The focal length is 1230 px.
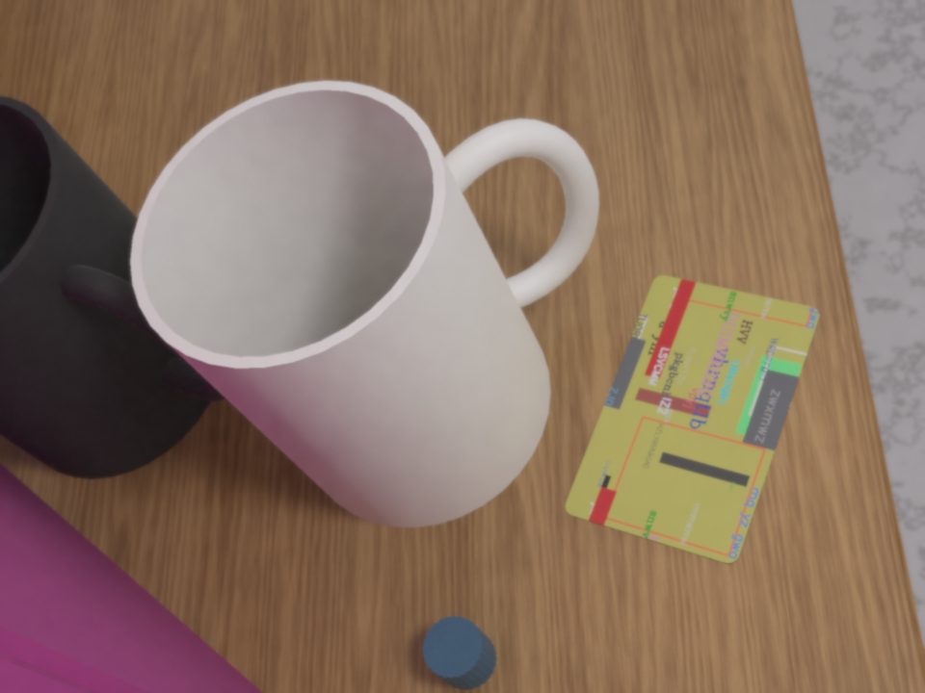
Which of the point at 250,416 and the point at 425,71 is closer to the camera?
the point at 250,416

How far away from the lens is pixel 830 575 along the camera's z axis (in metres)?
0.34

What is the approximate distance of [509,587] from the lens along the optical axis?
36.7cm

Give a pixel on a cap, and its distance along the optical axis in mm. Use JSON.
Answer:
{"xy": [460, 653], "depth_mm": 345}

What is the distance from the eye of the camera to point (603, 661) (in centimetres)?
34.8

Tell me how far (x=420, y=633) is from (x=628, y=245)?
144mm

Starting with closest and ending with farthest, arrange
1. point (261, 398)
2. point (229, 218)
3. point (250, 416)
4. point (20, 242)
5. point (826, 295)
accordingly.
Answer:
point (261, 398)
point (250, 416)
point (229, 218)
point (826, 295)
point (20, 242)

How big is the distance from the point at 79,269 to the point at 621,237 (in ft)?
0.57

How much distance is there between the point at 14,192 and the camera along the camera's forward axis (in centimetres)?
41.5

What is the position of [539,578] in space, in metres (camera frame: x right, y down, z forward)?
(0.023, 0.069, 0.365)

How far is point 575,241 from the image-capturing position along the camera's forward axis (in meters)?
0.37

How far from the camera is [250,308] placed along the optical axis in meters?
0.37

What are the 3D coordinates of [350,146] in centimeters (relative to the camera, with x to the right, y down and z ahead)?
(-3.2, -5.6, 34.8)

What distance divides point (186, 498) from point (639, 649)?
16.1cm

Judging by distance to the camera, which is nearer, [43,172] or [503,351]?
[503,351]

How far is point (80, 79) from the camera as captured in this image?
528 mm

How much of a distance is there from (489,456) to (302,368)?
90 millimetres

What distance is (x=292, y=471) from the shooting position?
407 mm
